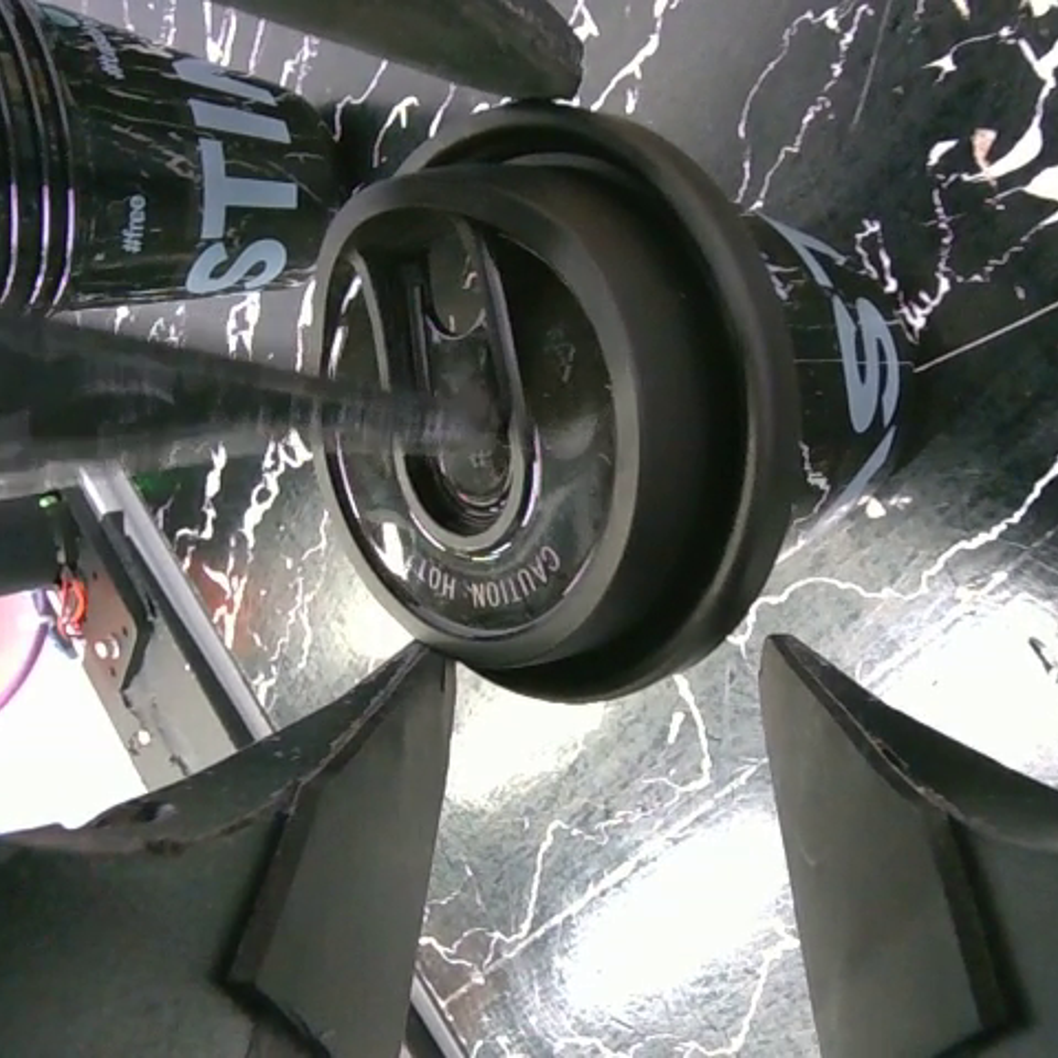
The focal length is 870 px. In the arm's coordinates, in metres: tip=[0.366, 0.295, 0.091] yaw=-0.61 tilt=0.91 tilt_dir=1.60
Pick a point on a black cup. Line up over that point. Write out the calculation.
Black cup: at (693, 380)
Where the gripper would land: (606, 650)
Gap right in the image ≈ 0.029 m
Gap up in the image ≈ 0.046 m
Image right, in the arm's axes = (cos(yaw), sin(yaw)) = (cos(-0.61), sin(-0.61)) = (0.820, -0.573)
Image up, in the arm's axes = (-sin(yaw), cos(yaw)) = (0.573, 0.820)
Move = gap right × image right + gap up × image up = 0.029 × (0.820, -0.573) + 0.046 × (0.573, 0.820) = (0.050, 0.021) m
Goal = tip + move = (0.366, 0.295) + (0.050, 0.021) = (0.416, 0.316) m
Length of the move = √(0.050² + 0.021²) = 0.054 m
Lined up already (within 0.02 m)? 0.054 ≥ 0.02, so no
